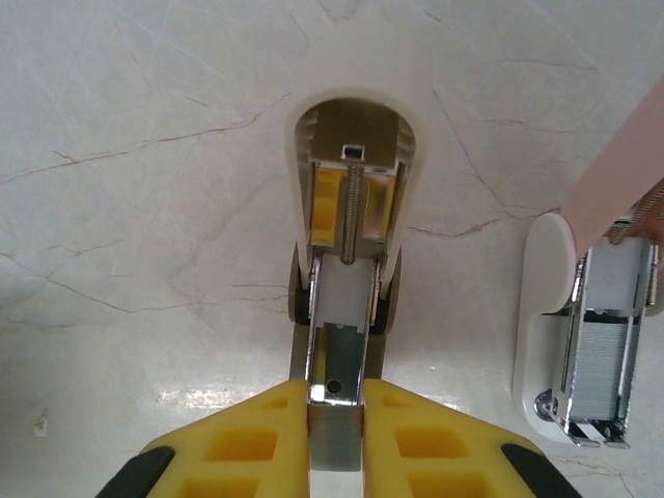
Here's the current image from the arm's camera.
In the left-right direction, how far is the stapler seen at (353,176) from the fingers in mm?
-> Right 3 mm
